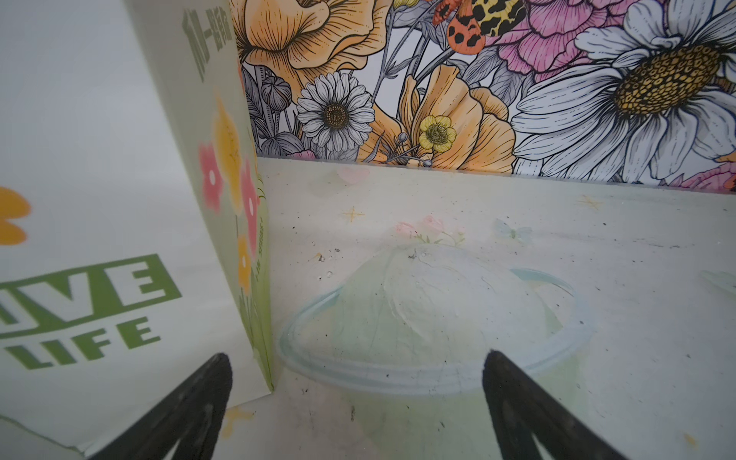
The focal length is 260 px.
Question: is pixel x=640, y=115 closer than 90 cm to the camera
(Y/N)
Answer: Y

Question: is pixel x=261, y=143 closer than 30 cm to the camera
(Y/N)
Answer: N

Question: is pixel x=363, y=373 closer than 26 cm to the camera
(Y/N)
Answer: Y

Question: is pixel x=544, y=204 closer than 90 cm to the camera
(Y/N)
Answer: Y

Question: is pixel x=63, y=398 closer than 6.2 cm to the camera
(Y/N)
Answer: N

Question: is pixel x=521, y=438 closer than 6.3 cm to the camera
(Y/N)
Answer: N

